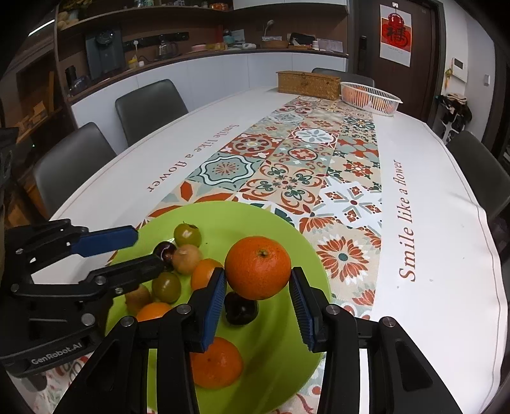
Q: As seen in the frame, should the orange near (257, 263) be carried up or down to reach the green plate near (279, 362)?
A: down
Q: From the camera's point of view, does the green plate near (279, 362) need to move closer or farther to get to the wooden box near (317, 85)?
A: farther
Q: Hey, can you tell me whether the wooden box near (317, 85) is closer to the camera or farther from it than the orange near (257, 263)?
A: farther
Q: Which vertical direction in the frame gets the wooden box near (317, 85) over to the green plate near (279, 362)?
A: down
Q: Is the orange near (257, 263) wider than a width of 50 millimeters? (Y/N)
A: N
